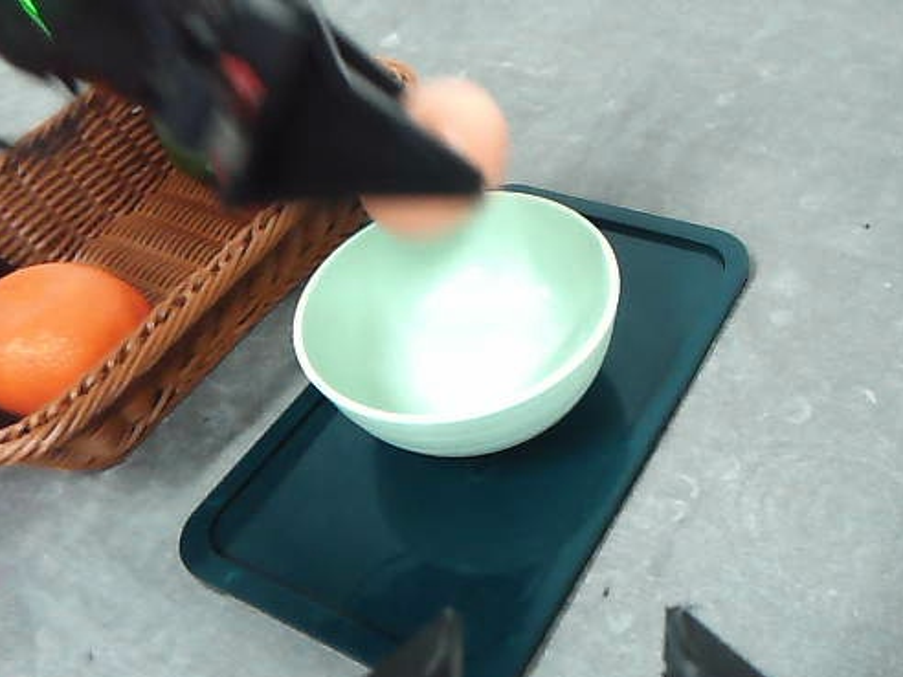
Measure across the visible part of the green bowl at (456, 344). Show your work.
Physical span ≈ 12.6 cm
Opposite edges: (305, 373), (617, 288)
Span in the image = √((617 − 305)² + (373 − 288)²) = 323 px
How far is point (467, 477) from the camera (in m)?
0.353
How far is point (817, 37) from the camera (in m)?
0.533
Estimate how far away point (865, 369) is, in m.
0.367
